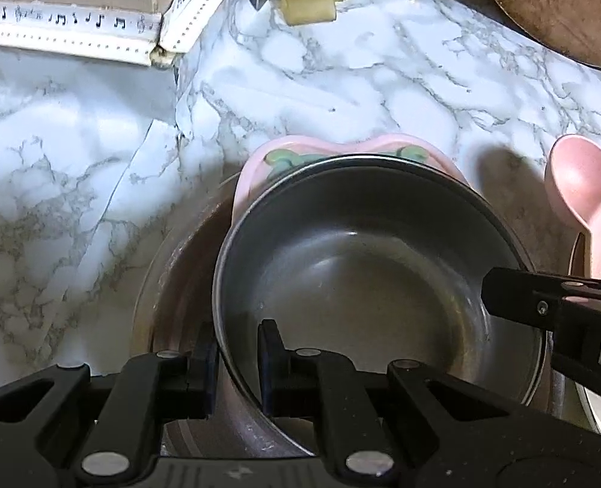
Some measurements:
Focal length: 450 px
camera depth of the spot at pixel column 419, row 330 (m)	0.189
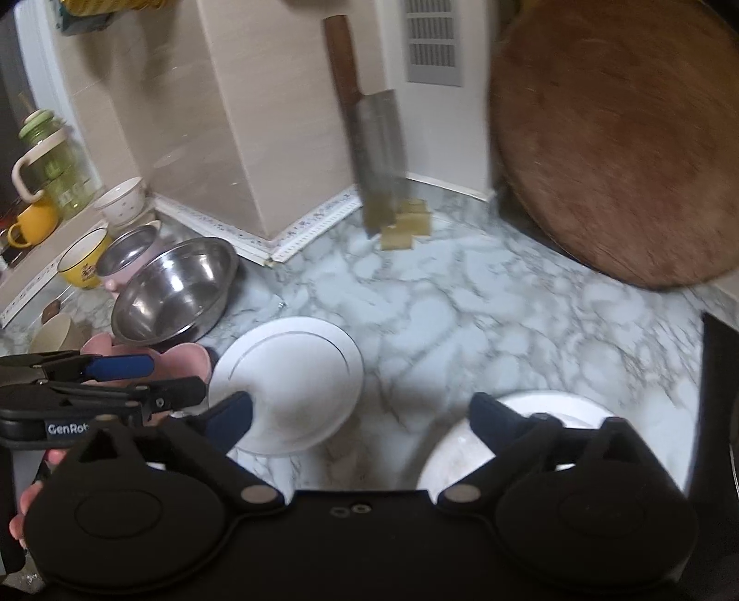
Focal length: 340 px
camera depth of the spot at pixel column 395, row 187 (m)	0.469
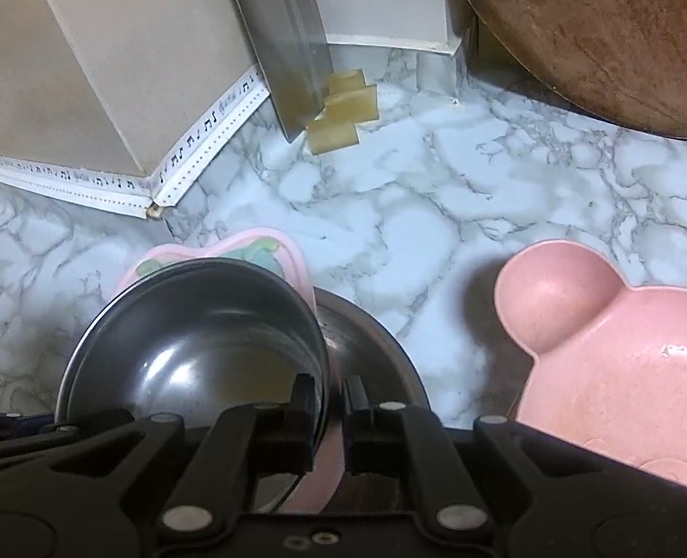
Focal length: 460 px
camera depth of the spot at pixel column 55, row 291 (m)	0.362
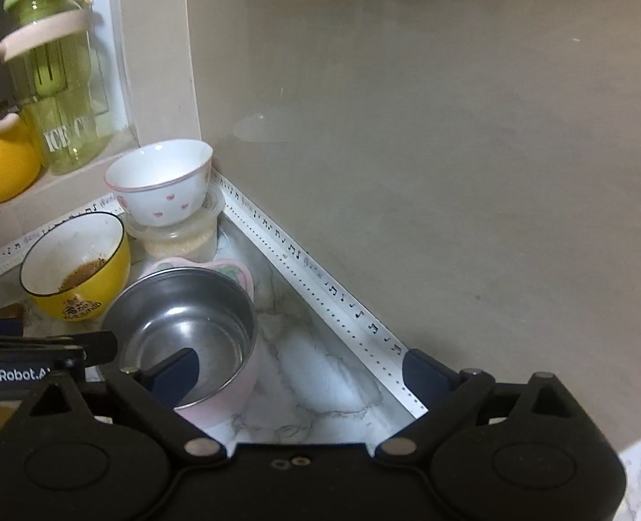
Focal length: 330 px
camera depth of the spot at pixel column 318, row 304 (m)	0.262
